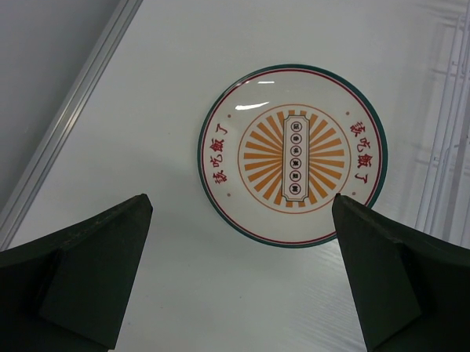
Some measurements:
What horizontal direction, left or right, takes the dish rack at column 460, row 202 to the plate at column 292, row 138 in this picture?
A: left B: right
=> A
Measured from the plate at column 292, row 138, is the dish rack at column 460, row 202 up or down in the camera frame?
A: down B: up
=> A
